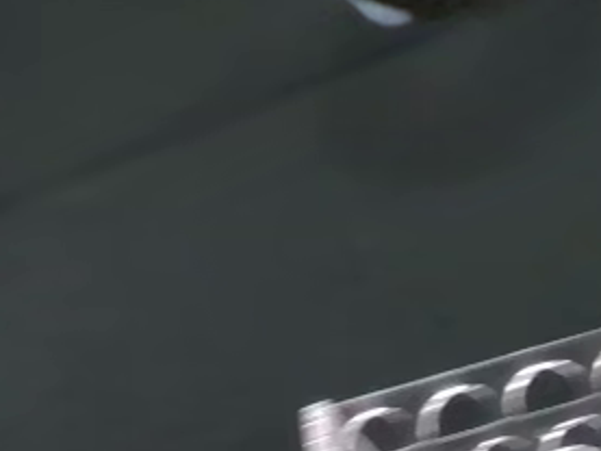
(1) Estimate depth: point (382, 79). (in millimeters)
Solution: It's 505 millimeters away.
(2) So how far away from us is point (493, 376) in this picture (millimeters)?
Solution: 413 millimeters or so.
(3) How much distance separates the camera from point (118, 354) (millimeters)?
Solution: I'd say 488 millimeters.
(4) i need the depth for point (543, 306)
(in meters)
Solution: 0.424 meters, roughly.
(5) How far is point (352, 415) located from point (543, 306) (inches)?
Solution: That's roughly 2.8 inches.
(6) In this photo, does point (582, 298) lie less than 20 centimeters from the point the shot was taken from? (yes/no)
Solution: No.
